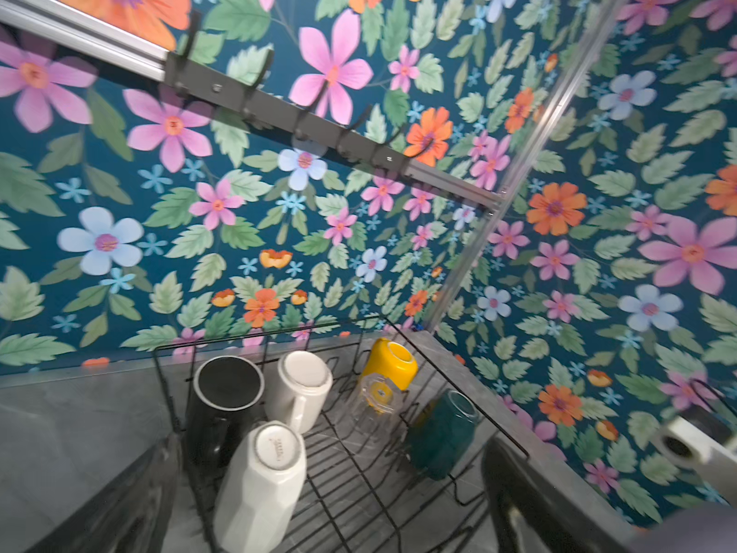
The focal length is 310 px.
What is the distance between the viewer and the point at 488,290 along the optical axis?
914 mm

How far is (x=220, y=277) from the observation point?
1.631 feet

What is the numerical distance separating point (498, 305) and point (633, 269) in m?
0.282

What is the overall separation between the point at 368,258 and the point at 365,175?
0.619 ft

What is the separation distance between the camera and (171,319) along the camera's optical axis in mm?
474

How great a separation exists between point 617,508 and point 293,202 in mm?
899

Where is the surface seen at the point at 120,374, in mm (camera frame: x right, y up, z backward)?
(-367, -136, -415)

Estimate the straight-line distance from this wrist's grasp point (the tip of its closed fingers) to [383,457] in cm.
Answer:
47.4

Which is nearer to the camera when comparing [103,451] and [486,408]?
[103,451]

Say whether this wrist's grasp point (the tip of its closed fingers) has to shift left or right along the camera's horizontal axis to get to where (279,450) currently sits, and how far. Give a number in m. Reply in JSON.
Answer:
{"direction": "left", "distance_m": 0.075}

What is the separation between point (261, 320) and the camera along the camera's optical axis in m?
0.598

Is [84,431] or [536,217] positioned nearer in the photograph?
[84,431]

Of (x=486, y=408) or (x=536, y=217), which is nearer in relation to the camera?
(x=486, y=408)

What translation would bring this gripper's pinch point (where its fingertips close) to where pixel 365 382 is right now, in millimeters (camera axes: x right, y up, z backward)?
(5, -97, -369)

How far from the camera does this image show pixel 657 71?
0.694 meters

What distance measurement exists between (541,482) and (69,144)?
0.468 m

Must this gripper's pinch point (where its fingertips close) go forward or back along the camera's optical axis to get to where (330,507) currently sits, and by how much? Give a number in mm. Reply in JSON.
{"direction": "back", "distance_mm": 27}

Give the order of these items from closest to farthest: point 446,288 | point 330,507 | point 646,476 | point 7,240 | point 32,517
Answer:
point 330,507 → point 32,517 → point 7,240 → point 646,476 → point 446,288

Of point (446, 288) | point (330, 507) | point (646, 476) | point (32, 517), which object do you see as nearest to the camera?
point (330, 507)

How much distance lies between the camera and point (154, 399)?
409 mm

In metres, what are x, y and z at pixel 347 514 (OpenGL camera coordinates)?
(-0.005, -0.047, -0.064)

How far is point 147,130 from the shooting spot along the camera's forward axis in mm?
341

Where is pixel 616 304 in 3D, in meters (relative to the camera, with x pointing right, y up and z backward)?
(0.523, -0.057, -0.728)

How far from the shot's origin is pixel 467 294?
0.956 metres

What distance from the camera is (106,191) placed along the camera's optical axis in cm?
34.3

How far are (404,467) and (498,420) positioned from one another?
33.1 centimetres

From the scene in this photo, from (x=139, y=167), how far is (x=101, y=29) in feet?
0.432
